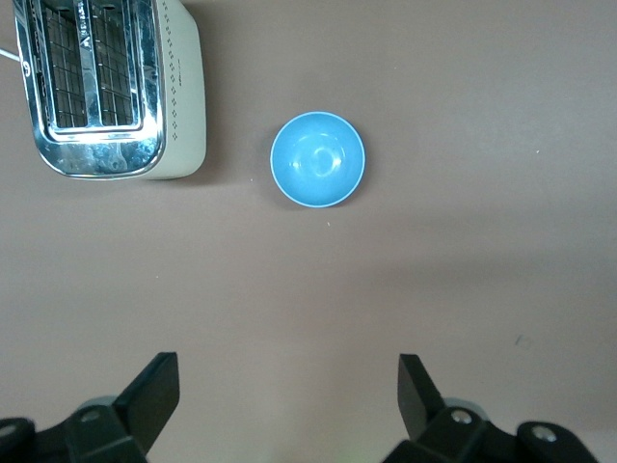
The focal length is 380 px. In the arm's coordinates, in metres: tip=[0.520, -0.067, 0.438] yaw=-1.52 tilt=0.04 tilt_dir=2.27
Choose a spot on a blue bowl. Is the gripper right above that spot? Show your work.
Blue bowl: pixel (318, 149)
Where the gripper would land: (314, 243)
Gap right in the image ≈ 0.009 m
Gap up in the image ≈ 0.145 m
Image right, in the arm's axes = (cos(yaw), sin(yaw)) = (cos(-1.52), sin(-1.52)) = (0.051, -0.999)
Image up, in the arm's axes = (-sin(yaw), cos(yaw)) = (0.999, 0.051)
Move = gap right × image right + gap up × image up = 0.009 × (0.051, -0.999) + 0.145 × (0.999, 0.051) = (0.145, -0.002) m
New position = tip + move = (0.520, -0.067) + (0.145, -0.002) = (0.665, -0.069) m
Length of the move = √(0.145² + (-0.002)²) = 0.145 m
Lined up (within 0.02 m)? 0.145 ≥ 0.02, so no
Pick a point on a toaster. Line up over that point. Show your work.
Toaster: pixel (112, 69)
Where the gripper would land: (314, 243)
Gap right in the image ≈ -0.227 m
Gap up in the image ≈ 0.228 m
Image right, in the arm's axes = (cos(yaw), sin(yaw)) = (cos(-1.52), sin(-1.52)) = (0.051, -0.999)
Image up, in the arm's axes = (-sin(yaw), cos(yaw)) = (0.999, 0.051)
Move = gap right × image right + gap up × image up = -0.227 × (0.051, -0.999) + 0.228 × (0.999, 0.051) = (0.216, 0.238) m
New position = tip + move = (0.520, -0.067) + (0.216, 0.238) = (0.736, 0.171) m
Length of the move = √(0.216² + 0.238²) = 0.321 m
Already lined up (within 0.02 m)? 0.321 ≥ 0.02, so no
